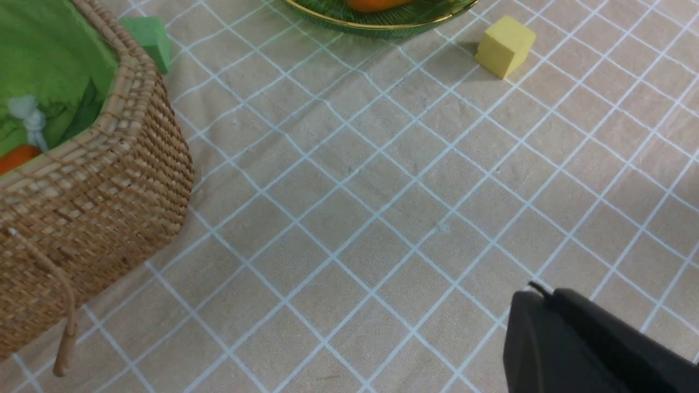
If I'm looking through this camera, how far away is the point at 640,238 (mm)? The depth is 404 mm.
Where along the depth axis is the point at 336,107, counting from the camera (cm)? Approximately 45.5 cm.
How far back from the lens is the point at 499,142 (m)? 0.445 m or so.
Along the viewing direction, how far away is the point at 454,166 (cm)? Depth: 42.9 cm.
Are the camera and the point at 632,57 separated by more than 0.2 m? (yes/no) Yes.
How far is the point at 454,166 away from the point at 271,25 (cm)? Straight line: 23.8 cm.
